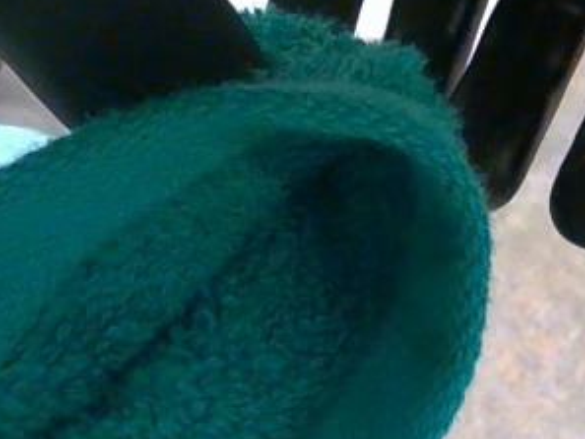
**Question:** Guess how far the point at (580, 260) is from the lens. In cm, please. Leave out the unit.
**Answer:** 87.5

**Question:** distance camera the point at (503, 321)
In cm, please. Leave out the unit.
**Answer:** 93.3

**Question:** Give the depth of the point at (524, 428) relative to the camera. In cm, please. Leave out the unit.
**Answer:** 87.2

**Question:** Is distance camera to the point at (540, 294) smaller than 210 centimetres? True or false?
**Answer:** True.

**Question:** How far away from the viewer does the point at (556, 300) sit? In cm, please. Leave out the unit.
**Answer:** 88.7

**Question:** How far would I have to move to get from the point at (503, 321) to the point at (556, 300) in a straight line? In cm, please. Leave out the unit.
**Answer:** 7.6

